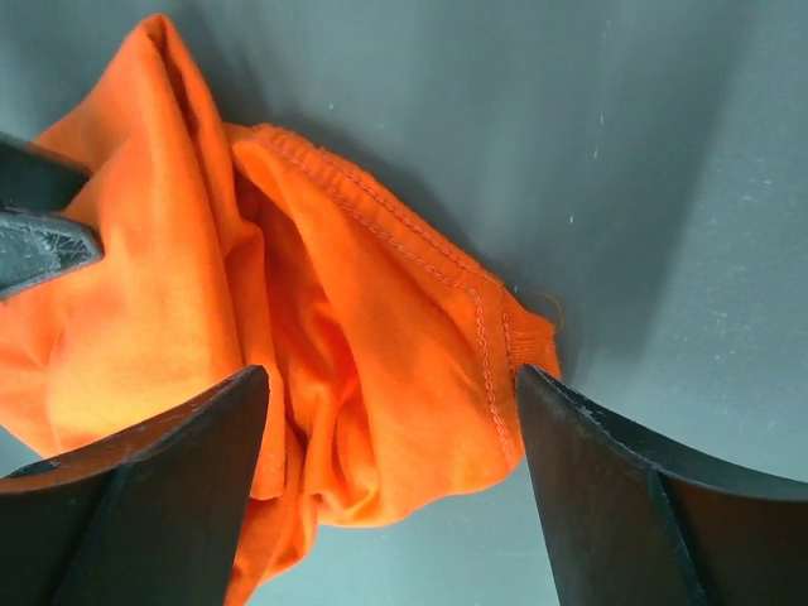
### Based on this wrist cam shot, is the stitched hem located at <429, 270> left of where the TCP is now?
no

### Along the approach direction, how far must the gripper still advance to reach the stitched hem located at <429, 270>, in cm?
2.3 cm

